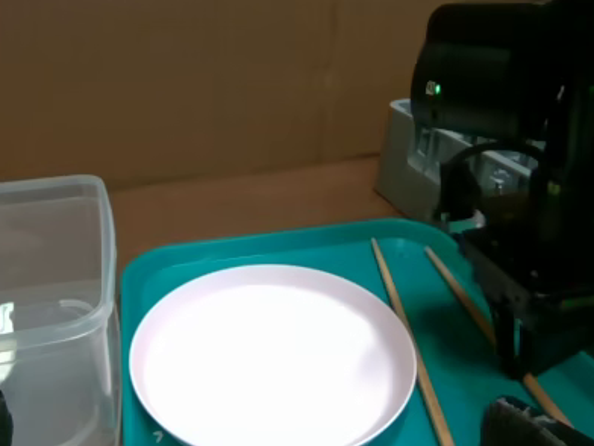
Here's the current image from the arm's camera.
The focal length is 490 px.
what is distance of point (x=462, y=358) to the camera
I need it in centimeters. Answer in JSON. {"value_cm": 35.2}
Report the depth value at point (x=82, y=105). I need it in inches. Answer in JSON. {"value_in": 21.0}
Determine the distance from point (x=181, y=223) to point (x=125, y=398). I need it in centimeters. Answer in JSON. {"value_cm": 25.6}
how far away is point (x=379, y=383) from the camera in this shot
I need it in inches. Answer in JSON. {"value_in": 12.5}
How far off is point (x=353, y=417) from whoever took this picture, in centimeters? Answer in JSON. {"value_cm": 29.4}
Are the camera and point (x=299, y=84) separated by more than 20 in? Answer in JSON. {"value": true}
